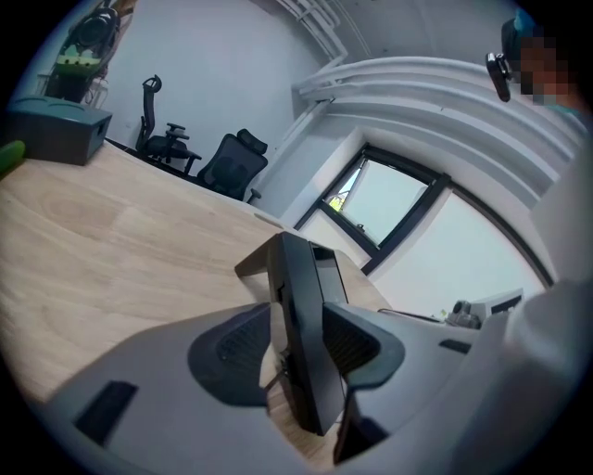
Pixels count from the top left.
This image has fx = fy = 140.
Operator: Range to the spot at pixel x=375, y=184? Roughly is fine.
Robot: about 130cm
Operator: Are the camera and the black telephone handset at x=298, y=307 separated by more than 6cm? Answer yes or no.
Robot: yes
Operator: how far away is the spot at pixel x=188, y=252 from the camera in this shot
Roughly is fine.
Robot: about 15cm
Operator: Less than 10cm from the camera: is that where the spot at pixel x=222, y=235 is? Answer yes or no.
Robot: no
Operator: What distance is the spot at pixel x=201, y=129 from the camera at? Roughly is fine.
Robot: about 126cm
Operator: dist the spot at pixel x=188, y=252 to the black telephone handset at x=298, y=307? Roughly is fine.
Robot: about 15cm
